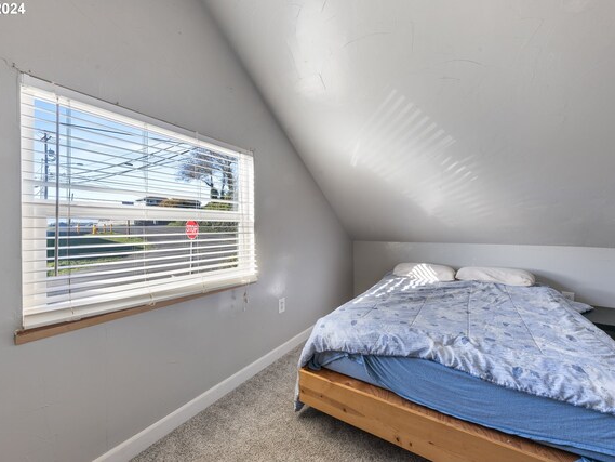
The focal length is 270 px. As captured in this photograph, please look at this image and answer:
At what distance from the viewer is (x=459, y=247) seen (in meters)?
2.83

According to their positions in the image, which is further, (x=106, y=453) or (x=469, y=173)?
(x=469, y=173)

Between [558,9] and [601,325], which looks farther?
[601,325]

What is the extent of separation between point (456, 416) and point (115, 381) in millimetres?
1577

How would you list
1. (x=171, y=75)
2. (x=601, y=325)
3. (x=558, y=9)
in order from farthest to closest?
(x=601, y=325) > (x=171, y=75) > (x=558, y=9)

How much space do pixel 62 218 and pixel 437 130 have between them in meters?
2.08

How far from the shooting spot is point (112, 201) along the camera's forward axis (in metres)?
1.35

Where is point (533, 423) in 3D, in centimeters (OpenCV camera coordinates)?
(88, 75, 99)

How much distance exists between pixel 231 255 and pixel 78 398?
3.34ft

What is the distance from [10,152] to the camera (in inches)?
41.7

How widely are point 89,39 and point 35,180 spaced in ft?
2.17

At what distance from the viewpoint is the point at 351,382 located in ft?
4.71

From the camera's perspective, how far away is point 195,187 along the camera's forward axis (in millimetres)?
1705

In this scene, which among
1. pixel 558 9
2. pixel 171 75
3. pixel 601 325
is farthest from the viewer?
pixel 601 325

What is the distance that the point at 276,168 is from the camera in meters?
2.24

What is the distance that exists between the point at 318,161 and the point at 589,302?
2724mm

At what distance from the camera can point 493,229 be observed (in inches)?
96.5

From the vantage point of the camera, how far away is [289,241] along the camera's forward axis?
2.39m

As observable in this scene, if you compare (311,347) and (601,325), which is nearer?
(311,347)

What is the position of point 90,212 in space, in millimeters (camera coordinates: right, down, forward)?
(-976, -84, 1271)

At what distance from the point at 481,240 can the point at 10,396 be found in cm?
335

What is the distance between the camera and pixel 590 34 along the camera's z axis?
1129 mm

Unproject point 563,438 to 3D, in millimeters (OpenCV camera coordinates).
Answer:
(956, 772, 944)
